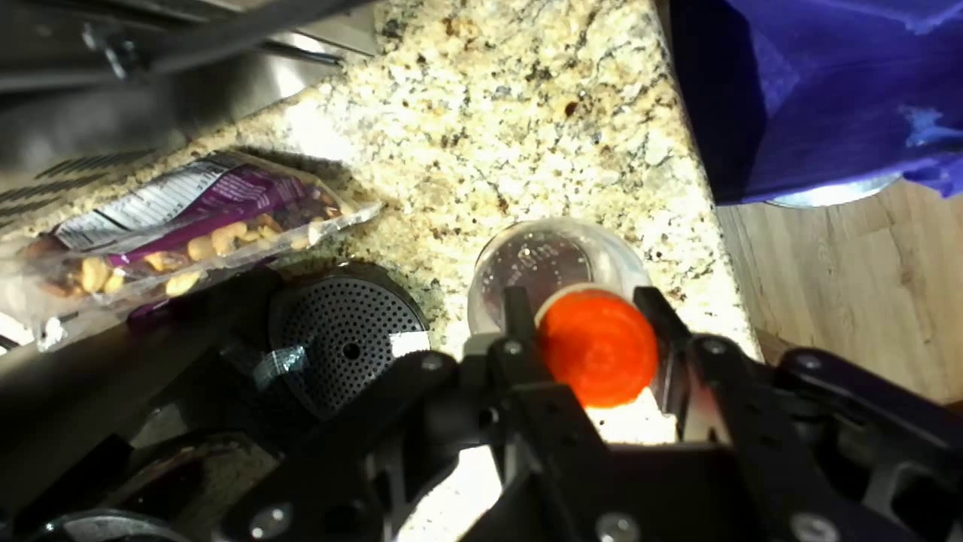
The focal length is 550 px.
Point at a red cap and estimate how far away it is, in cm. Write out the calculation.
Pixel: (596, 336)
Endpoints: (552, 302), (643, 388)
Size in the image = sqrt((643 - 552)^2 + (388 - 302)^2) = 125 px
True size ≈ 3.3 cm
Depth = focal length * true size / size in the image = 550 * 3.3 / 125 = 14.5 cm
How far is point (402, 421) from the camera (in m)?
0.101
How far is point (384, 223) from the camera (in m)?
0.423
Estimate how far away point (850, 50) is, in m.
0.390
